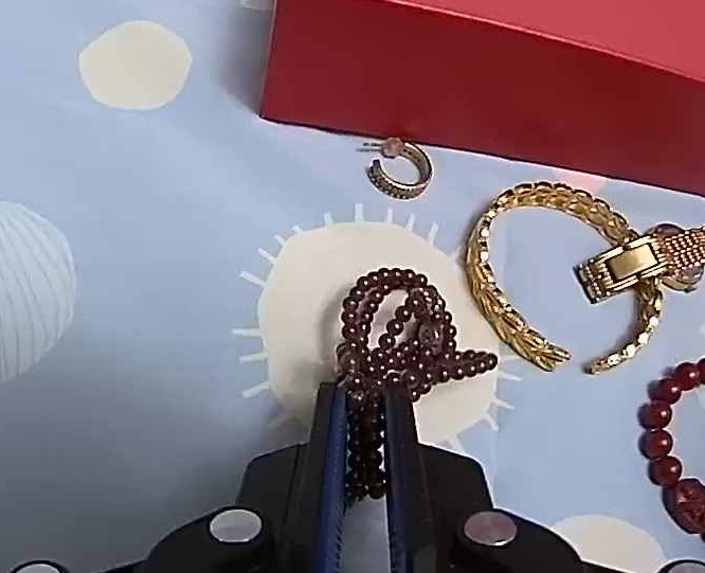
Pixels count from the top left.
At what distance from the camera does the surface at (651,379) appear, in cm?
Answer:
16.7 cm
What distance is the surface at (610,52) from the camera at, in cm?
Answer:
14.7 cm
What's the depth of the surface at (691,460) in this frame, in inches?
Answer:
6.2 in
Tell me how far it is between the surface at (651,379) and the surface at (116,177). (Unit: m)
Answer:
0.154 m
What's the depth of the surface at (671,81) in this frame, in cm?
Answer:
15.4 cm
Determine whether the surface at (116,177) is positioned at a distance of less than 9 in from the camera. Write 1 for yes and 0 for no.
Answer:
1
